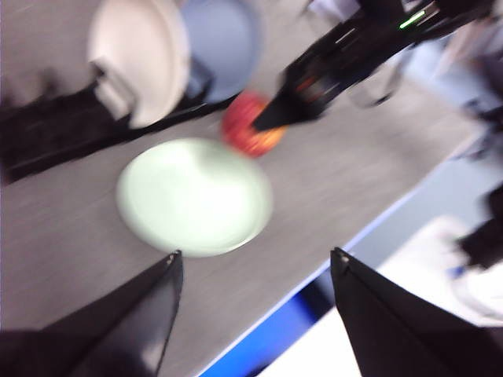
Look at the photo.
<question>Tell me how far into the scene the pale green plate at pixel column 192, row 196 sits, measured from the camera. (in millimetres) Number only.</question>
<answer>515</answer>
<question>The pale green plate at pixel column 192, row 196, left or right of the fingertips, and how much? (in millimetres) Number only. Use signs: + is right.</question>
<answer>-93</answer>
